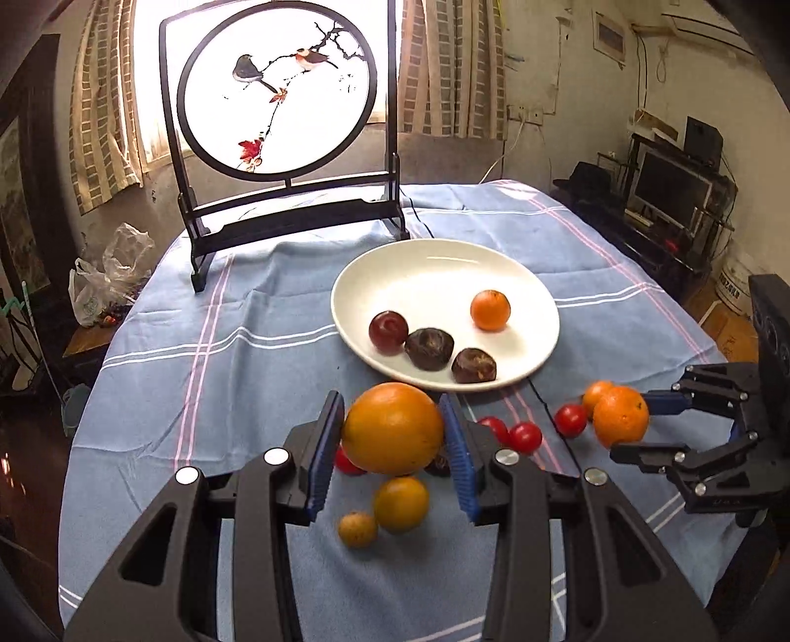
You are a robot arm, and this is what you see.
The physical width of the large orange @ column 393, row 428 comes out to 0.036m.
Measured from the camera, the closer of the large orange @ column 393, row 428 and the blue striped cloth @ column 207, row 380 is the large orange.
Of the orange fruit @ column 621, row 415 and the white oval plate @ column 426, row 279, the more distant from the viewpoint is the white oval plate.
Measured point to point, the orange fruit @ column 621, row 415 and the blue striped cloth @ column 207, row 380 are 0.358m apart.
